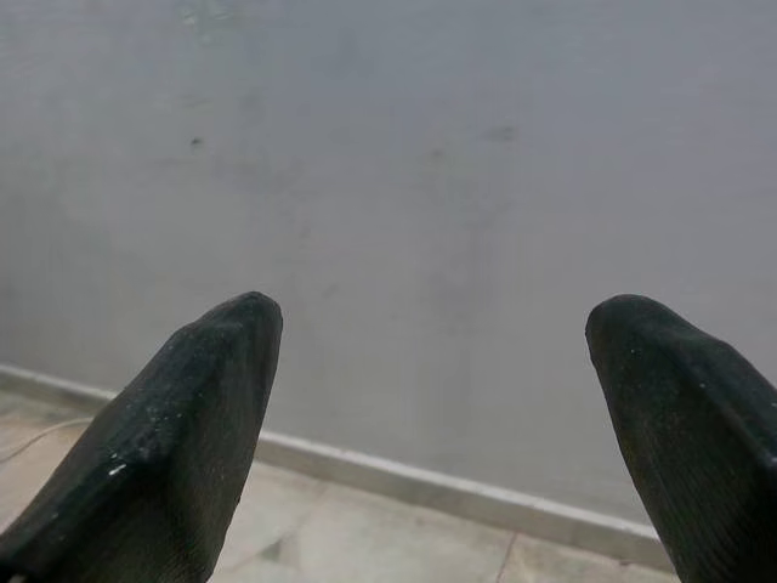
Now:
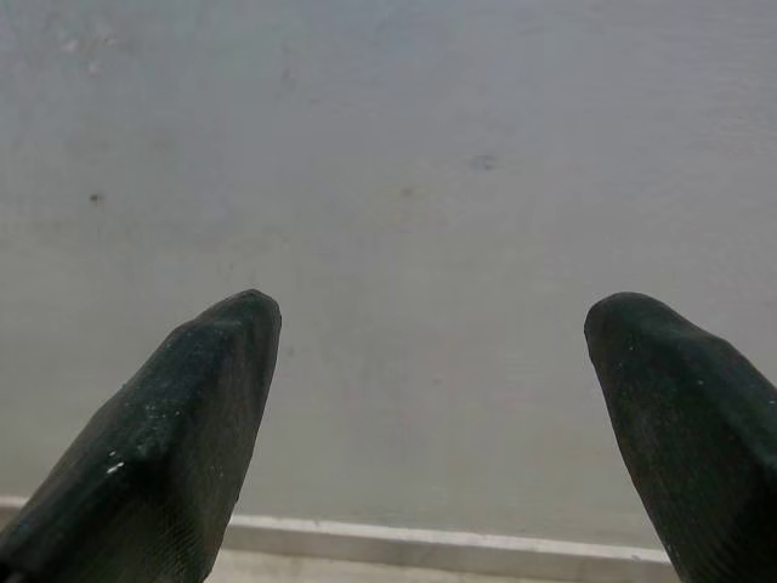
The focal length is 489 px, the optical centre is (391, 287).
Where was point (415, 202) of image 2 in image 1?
[440, 166]
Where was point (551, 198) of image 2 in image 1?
[557, 172]
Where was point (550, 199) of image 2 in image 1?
[556, 173]
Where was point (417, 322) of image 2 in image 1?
[436, 273]
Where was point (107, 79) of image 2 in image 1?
[210, 50]
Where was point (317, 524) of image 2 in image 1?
[343, 452]
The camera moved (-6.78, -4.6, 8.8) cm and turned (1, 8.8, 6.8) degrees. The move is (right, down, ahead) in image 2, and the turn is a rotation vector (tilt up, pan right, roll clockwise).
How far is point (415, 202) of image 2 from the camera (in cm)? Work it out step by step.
Same point in image 1: (440, 166)
Lens distortion: small
Without the rotation = (440, 166) rotated by (-1, -8.8, -6.8) degrees = (351, 175)
Parallax in x = 351 - 415 = -64 px
Pixels from centre = 351 - 391 = -40 px
Depth = (focal length * move right - pixels from centre * move ahead) / parallax = (489 * (-6.78) - (-40) * 8.8) / (-64) = (-3315.42 - (-352)) / (-64) = -2963.42 / (-64) = 46.3 cm
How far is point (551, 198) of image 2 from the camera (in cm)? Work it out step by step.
Same point in image 1: (557, 172)
Lens distortion: small
Without the rotation = (557, 172) rotated by (-1, -8.8, -6.8) degrees = (463, 171)
Parallax in x = 463 - 551 = -88 px
Pixels from centre = 463 - 391 = 72 px
Depth = (focal length * move right - pixels from centre * move ahead) / parallax = (489 * (-6.78) - 72 * 8.8) / (-88) = (-3315.42 - 633.6) / (-88) = -3949.02 / (-88) = 44.9 cm
